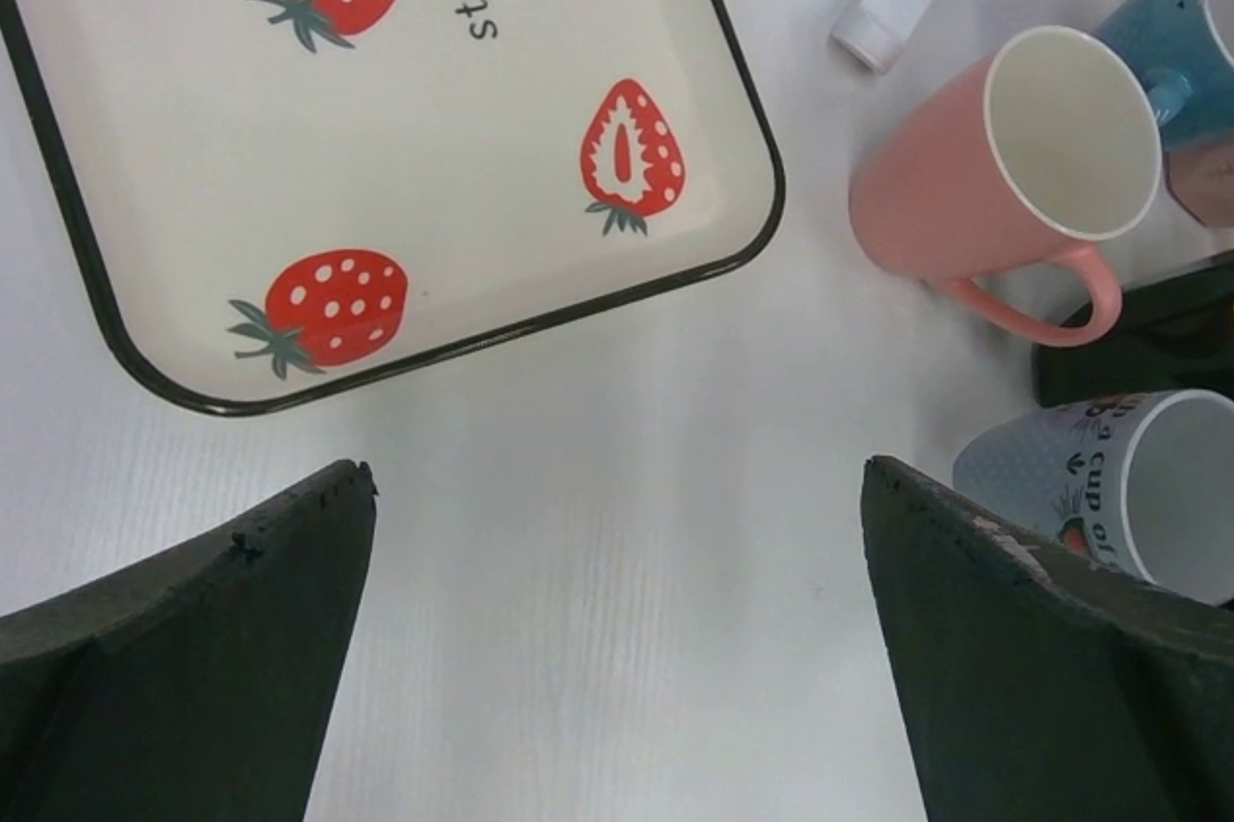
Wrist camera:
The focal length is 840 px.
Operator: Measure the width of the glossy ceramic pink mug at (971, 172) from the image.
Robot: About 89 mm across.
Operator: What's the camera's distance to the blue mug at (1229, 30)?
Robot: It's 358 mm away.
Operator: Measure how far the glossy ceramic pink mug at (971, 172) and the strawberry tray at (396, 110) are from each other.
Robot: ~216 mm
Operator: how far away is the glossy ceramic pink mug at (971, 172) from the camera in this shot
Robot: Looks like 298 mm.
